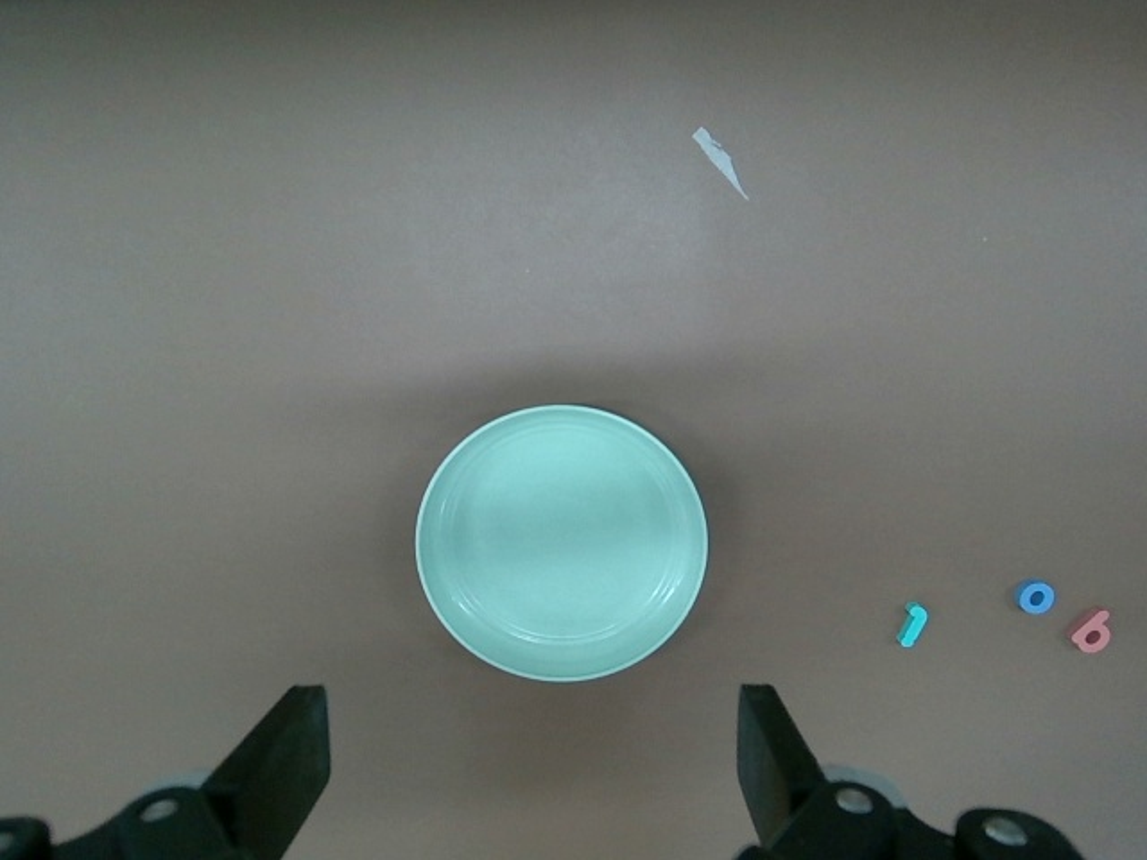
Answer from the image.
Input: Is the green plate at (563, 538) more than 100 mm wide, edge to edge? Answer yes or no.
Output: yes
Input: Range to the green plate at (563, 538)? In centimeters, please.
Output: 49.5
